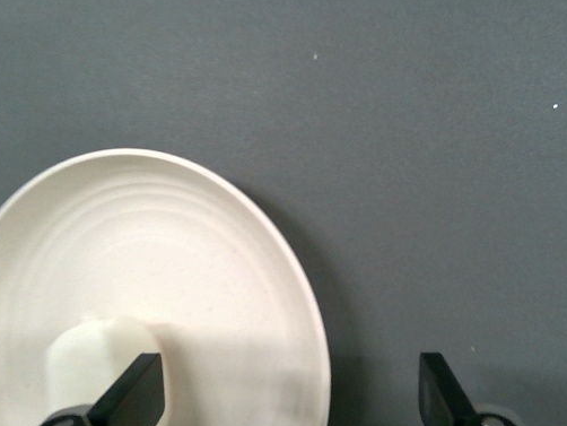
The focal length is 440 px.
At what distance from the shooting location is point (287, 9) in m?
0.217

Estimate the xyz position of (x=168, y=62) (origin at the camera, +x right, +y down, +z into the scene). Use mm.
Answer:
(-60, -79, 234)

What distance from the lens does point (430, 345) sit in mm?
191

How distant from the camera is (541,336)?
0.179m

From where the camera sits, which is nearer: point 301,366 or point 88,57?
point 301,366

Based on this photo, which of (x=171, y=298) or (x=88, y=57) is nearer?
(x=171, y=298)

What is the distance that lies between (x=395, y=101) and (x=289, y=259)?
8.8 cm

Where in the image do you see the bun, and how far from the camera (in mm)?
[88,359], 196 mm

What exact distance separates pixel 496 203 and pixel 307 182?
86mm

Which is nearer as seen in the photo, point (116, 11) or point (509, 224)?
point (509, 224)

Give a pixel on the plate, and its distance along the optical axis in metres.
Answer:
(172,246), 0.221 metres

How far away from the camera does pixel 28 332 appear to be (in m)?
0.234

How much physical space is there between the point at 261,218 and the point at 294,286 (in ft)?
0.110

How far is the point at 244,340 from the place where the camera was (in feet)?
0.681

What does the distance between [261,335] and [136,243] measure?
0.079 m

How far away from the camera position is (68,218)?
0.756 ft

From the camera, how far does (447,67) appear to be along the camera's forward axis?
0.637 ft

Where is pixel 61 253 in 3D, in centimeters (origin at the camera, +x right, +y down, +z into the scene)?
(-11.4, 2.1, 23.2)

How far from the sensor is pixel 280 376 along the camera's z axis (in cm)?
19.8
